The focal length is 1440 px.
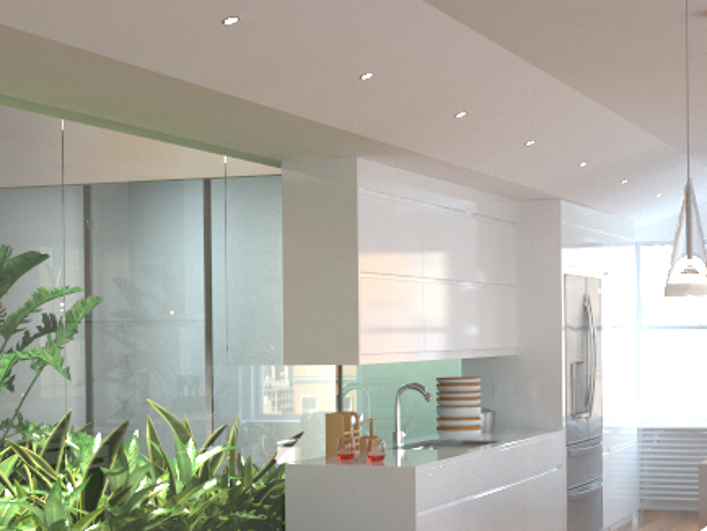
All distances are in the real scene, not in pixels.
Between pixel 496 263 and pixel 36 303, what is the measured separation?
13.0ft

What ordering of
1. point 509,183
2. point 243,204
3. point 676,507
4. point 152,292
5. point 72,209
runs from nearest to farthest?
point 72,209 → point 152,292 → point 243,204 → point 509,183 → point 676,507

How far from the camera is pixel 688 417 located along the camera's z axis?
1131 centimetres

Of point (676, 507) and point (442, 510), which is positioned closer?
point (442, 510)

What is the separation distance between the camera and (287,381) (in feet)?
23.1

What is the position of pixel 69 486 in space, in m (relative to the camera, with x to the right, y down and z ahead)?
(-1.04, 0.81, 5.41)

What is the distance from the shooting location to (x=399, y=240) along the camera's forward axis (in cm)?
732

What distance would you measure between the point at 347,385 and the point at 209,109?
2.56 metres

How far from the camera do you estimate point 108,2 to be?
160 inches

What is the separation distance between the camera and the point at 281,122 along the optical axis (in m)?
5.79

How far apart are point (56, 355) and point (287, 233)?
186 centimetres

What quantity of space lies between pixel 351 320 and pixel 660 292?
17.2 feet

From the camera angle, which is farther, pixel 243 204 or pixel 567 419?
pixel 567 419

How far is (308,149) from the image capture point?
21.7 ft

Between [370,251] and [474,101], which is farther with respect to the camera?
[370,251]

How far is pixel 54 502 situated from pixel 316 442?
7.15 ft

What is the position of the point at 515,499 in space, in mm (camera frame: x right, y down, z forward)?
(910, 1317, 8045)

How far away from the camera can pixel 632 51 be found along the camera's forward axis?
18.4 ft

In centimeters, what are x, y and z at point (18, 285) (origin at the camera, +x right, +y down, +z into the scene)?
(-116, 7, 519)

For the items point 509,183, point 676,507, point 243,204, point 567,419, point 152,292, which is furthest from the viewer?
point 676,507

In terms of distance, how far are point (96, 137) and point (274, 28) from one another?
1279 millimetres

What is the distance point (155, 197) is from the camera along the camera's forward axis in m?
6.02

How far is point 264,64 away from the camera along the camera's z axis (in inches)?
194
